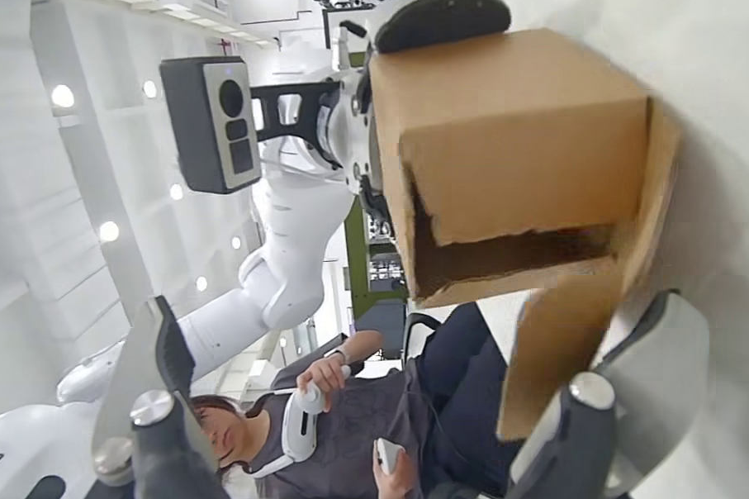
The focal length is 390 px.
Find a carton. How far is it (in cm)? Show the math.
Pixel: (528, 162)
Opposite edges: (401, 255), (665, 208)
Size in pixels = sqrt((665 - 401)**2 + (255 - 208)**2) = 268 px
Physical size ~ 8.3 cm
Distance = focal length * physical size / size in pixels = 390 * 8.3 / 268 = 12.1 cm
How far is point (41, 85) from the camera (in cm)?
432.5
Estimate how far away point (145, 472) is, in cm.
6.7
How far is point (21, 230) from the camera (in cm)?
408.6
